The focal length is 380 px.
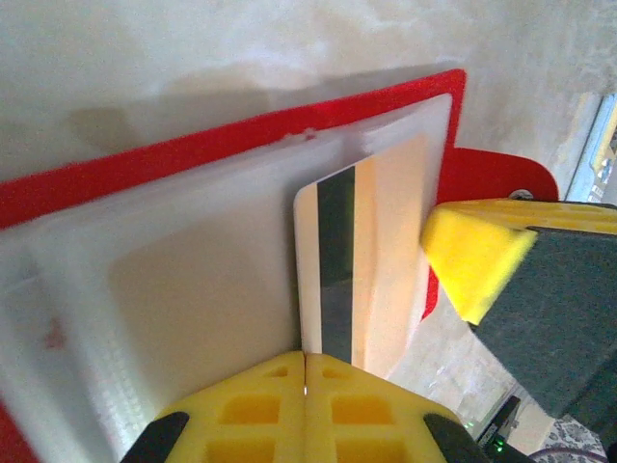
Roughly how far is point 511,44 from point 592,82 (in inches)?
6.79

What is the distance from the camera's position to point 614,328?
0.10 metres

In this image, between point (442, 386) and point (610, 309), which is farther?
point (442, 386)

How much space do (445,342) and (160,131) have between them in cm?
20.2

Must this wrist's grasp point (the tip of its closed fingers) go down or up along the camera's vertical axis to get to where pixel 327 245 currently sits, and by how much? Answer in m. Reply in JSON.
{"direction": "up", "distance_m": 0.032}

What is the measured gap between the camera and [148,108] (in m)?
0.07

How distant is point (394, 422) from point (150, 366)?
0.139 ft

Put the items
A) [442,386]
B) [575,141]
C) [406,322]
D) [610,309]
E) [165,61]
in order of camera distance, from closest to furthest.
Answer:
[165,61], [610,309], [406,322], [442,386], [575,141]

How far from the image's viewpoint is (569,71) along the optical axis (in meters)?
0.23

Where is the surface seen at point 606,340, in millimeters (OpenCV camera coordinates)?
(81, 28, 99)

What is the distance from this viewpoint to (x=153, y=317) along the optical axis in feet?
0.21

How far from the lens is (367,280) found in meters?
0.10

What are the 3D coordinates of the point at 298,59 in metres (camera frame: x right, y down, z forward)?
(-0.001, -0.039, 0.085)

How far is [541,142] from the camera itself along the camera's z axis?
0.23 m

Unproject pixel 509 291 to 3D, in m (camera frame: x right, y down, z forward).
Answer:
(0.060, 0.016, 0.108)

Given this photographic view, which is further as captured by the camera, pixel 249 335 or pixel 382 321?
pixel 382 321

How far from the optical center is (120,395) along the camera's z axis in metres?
0.06

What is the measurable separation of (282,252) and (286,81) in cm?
3.8

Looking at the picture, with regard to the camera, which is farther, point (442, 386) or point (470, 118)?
point (442, 386)

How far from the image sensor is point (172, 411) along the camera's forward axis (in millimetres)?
65

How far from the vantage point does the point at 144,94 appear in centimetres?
6.4

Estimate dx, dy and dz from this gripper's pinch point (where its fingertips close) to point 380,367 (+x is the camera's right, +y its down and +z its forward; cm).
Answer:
(2.6, 1.1, 3.6)

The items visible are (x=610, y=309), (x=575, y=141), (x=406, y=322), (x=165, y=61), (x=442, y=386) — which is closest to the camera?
(x=165, y=61)

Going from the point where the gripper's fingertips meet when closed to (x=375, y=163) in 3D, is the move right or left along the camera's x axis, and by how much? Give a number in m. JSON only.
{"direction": "right", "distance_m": 0.017}

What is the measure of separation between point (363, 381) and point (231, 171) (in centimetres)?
4.8

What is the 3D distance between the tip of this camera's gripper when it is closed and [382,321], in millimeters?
37

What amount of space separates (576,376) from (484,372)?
0.755 ft
